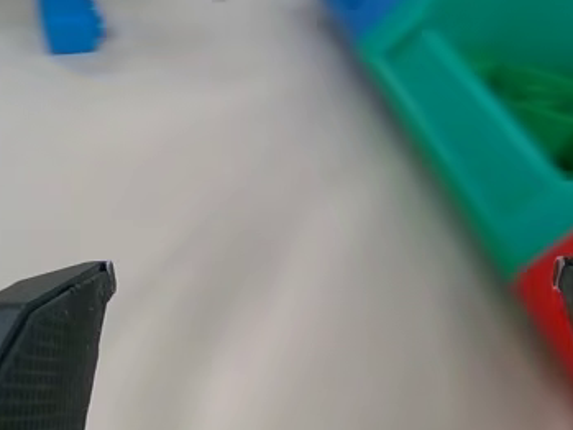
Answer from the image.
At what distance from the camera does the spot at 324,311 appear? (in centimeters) 20.2cm
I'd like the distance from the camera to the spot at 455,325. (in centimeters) 20.3cm
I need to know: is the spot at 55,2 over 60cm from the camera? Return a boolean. False
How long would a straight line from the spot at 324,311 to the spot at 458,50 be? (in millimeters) 119mm
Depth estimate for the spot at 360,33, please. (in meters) 0.253m
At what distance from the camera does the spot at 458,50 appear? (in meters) 0.251m
